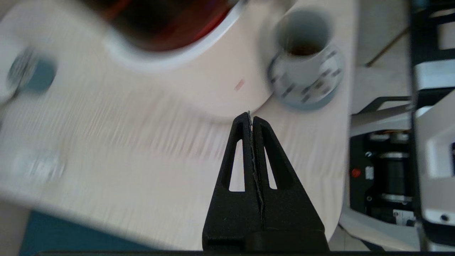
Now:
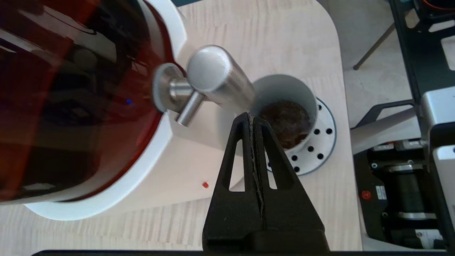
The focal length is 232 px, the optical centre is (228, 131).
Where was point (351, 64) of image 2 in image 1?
[364, 61]
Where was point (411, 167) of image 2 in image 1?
[400, 155]
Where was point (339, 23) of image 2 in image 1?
[361, 22]
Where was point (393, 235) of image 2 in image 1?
[373, 211]
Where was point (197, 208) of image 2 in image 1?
[217, 131]
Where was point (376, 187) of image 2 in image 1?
[366, 167]
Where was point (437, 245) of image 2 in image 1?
[409, 224]
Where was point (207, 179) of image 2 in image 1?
[239, 85]
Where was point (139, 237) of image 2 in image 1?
[164, 150]
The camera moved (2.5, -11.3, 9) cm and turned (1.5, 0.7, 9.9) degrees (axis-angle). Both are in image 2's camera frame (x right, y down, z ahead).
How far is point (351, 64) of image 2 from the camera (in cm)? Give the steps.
Same point in image 1: (364, 61)
Lens distortion: small
Corrected for the turn = (364, 61) rotated by (-1.5, -0.7, -9.9) degrees = (346, 46)
Disparity in y = 46 - 64 = -18 px
Pixels from centre = 46 - 131 = -85 px
Depth = (focal length · move down - pixels from centre · move ahead) / disparity = (232 · (-11.3) - (-85) · 9) / (-18) = (-2621.6 - (-765)) / (-18) = -1856.6 / (-18) = 103.1 cm
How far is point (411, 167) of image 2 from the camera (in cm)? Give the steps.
Same point in image 1: (400, 155)
Lens distortion: small
Corrected for the turn = (400, 155) rotated by (-1.5, -0.7, -9.9) degrees = (398, 131)
Disparity in y = 131 - 167 = -36 px
Pixels from centre = 131 - 131 = 0 px
Depth = (focal length · move down - pixels from centre · move ahead) / disparity = (232 · (-11.3) - 0 · 9) / (-36) = (-2621.6 - 0) / (-36) = -2621.6 / (-36) = 72.8 cm
